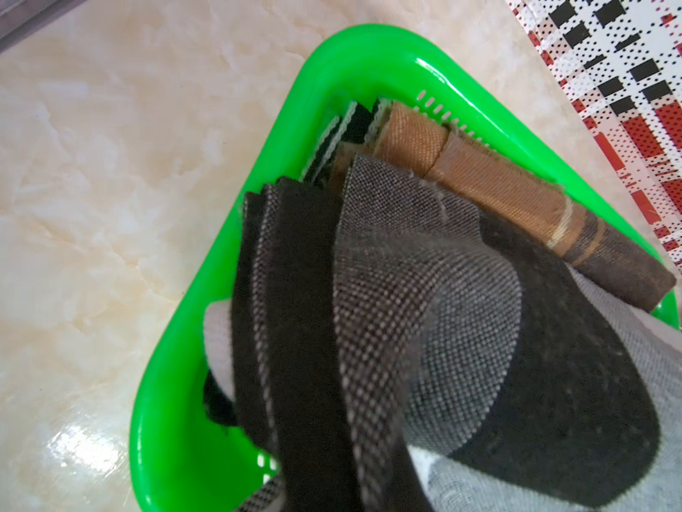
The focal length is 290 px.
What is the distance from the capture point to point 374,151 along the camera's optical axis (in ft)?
0.516

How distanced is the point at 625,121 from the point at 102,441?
0.625 m

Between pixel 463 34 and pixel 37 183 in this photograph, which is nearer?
pixel 37 183

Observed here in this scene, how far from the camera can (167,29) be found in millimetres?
211

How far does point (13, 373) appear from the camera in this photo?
17.1 centimetres

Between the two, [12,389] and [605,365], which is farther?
[12,389]

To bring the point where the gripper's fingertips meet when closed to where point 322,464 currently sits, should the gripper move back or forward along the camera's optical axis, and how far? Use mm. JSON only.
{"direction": "back", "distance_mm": 43}

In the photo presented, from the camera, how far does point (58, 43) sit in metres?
0.189

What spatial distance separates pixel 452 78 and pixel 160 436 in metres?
0.219

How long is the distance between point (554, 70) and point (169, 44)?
0.447m

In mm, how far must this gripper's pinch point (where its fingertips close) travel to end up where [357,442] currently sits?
43

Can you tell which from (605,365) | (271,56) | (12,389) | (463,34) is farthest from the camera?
(463,34)

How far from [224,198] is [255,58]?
110 mm

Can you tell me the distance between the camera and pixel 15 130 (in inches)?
7.02

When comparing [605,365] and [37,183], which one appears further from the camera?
[37,183]

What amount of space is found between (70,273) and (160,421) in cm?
12.3

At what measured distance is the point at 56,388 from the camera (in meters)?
0.177

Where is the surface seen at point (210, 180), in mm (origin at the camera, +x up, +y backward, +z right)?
(52, -213, -95)

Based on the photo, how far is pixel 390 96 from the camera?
0.565 ft

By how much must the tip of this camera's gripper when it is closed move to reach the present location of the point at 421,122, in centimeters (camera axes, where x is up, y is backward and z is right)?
(12.0, -6.4, 4.2)

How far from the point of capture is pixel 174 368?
121 mm

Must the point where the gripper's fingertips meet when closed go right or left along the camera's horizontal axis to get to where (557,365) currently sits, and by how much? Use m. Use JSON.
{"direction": "right", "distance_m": 0.067}

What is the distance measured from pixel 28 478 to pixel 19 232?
0.431ft

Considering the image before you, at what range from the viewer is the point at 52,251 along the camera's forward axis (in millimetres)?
180

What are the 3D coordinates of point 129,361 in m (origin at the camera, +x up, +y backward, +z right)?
(-0.063, -0.190, -0.135)

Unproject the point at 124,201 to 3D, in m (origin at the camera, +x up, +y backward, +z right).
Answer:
(0.034, -0.194, -0.142)

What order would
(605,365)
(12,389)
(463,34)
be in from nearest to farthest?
(605,365), (12,389), (463,34)
